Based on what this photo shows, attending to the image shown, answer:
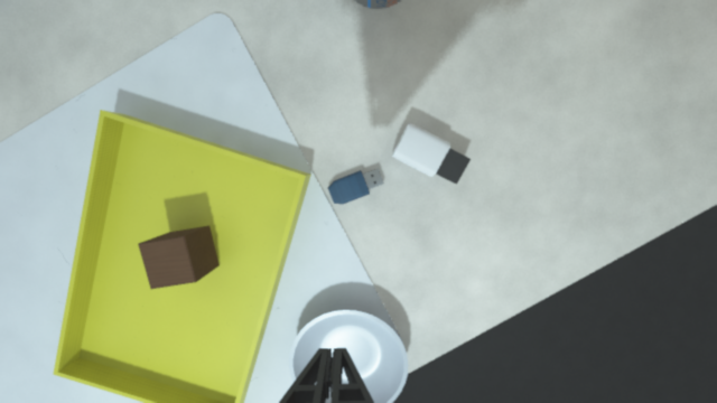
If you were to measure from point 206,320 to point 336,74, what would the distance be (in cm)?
21.5

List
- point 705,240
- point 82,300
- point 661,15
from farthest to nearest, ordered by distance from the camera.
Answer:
point 705,240
point 82,300
point 661,15

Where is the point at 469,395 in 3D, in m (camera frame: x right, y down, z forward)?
(0.478, 0.834, 1.260)

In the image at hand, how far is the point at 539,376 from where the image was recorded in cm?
123.7

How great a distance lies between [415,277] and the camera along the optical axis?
0.749 feet

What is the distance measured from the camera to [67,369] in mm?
230

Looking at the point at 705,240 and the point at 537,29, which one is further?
the point at 705,240

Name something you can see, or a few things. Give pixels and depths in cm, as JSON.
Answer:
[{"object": "cube", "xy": [178, 256], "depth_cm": 19.3}, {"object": "bowl", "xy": [364, 347], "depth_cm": 23.2}, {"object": "tray", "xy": [183, 320], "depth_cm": 23.5}, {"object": "plug", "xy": [354, 186], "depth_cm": 21.2}]

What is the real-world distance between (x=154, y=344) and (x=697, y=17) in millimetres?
461

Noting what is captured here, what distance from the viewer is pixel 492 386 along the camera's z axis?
1.250 metres

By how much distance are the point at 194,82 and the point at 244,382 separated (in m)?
0.225

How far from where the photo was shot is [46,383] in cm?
25.1

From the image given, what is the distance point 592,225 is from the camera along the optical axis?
0.715ft

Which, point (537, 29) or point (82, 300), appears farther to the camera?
point (82, 300)

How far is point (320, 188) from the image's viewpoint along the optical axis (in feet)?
0.719

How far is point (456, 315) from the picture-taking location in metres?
0.232

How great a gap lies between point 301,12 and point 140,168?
0.163 m

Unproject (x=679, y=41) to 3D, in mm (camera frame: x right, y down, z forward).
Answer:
(217, -108, 198)
